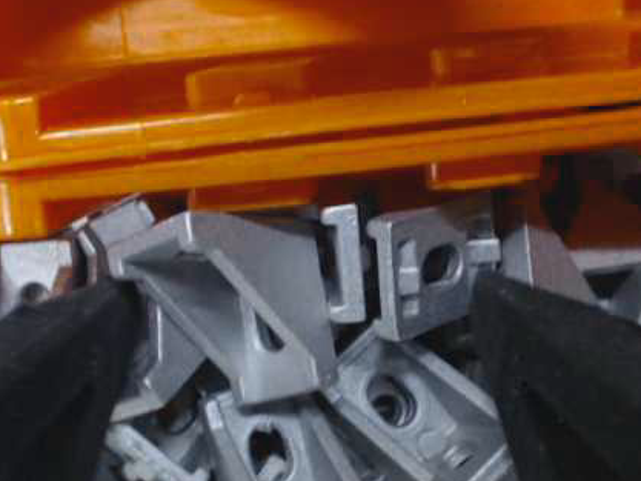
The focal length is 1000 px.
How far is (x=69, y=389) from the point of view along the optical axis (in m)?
0.11

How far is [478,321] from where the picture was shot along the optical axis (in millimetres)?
153

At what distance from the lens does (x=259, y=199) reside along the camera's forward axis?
151 mm

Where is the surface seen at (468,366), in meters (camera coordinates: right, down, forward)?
(0.026, 0.022, 0.178)

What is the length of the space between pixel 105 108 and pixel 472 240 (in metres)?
0.06

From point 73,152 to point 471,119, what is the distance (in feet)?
0.19

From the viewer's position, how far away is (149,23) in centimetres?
20.6

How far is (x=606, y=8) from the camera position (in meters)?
0.22

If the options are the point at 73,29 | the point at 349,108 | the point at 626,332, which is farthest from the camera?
the point at 73,29

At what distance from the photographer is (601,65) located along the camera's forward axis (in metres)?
0.16

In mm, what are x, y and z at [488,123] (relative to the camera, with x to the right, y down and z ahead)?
(25, -18, 153)

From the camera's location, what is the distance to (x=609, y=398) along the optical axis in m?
0.11

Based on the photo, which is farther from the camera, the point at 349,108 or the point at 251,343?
the point at 251,343

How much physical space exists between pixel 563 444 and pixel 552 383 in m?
0.01

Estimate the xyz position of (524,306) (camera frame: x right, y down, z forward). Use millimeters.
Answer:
(27, 9, 135)

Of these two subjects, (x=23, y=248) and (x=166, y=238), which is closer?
(x=166, y=238)

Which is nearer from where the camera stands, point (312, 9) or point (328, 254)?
point (328, 254)

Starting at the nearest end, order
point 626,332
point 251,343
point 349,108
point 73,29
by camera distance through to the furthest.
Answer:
point 626,332
point 349,108
point 251,343
point 73,29

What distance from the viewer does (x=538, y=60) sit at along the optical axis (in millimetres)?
157

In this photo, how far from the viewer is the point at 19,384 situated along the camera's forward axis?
0.309 ft

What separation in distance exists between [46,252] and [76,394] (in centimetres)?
6.7

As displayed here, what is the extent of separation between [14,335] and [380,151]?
63mm

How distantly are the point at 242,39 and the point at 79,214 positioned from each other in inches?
3.00
